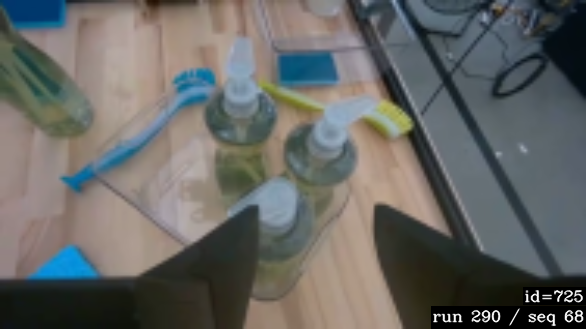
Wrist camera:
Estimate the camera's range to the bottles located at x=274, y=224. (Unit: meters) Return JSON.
{"answer_m": 0.184}
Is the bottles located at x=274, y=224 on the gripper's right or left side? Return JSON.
{"answer": "left"}
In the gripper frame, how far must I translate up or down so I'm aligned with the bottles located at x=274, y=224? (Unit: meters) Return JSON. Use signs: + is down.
{"down_m": 0.042}
